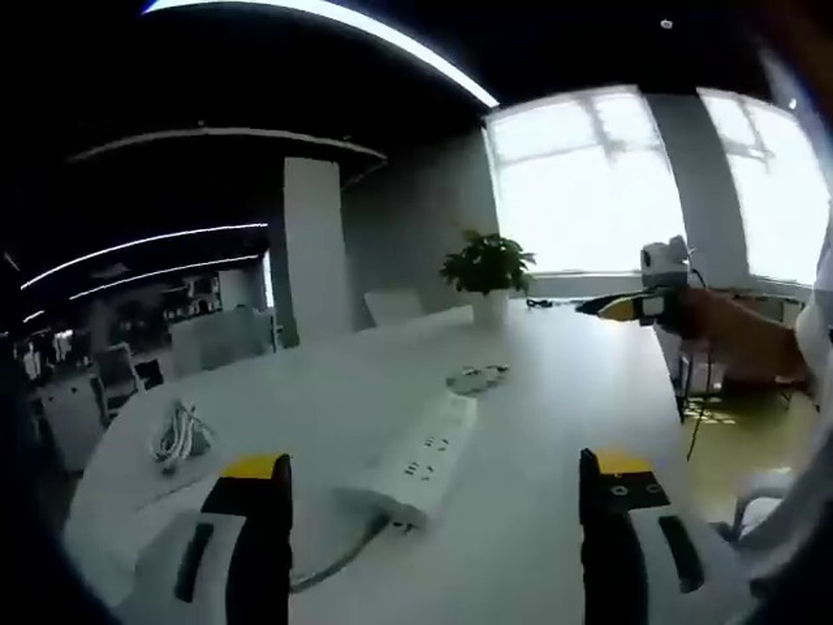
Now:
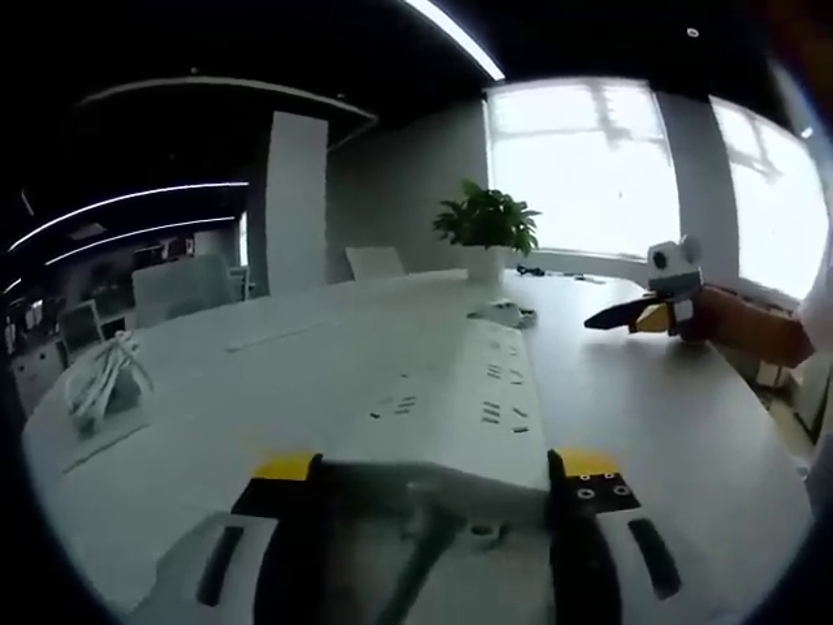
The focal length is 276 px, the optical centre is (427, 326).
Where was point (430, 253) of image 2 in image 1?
[448, 286]
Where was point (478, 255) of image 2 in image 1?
[480, 300]
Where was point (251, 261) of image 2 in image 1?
[277, 303]
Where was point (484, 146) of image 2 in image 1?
[489, 175]
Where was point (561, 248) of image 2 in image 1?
[570, 270]
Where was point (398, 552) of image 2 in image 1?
[363, 527]
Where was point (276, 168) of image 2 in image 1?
[293, 213]
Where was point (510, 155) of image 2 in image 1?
[515, 182]
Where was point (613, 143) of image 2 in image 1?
[611, 158]
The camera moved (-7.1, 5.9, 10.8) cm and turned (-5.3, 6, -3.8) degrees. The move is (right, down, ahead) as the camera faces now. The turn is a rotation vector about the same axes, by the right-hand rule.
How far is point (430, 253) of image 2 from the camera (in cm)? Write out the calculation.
Match in image 1: (448, 286)
Lens distortion: small
Without the rotation = (448, 286) rotated by (5.3, -6, 3.8) degrees = (423, 260)
Shift in x = 423 - 430 = -7 px, too small to triangulate
Estimated depth ≈ 273.1 cm
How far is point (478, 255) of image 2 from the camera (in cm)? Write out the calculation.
Match in image 1: (480, 300)
Lens distortion: small
Without the rotation = (480, 300) rotated by (5.3, -6, 3.8) degrees = (453, 277)
Shift in x = 453 - 478 = -25 px
Pixels from centre = 453 - 427 = 26 px
Depth = (focal length · move right - pixels from centre · move ahead) / shift = (276 · (-7.1) - 26 · 10.8) / (-25) = (-1959.6 - 280.8) / (-25) = -2240.4 / (-25) = 89.6 cm
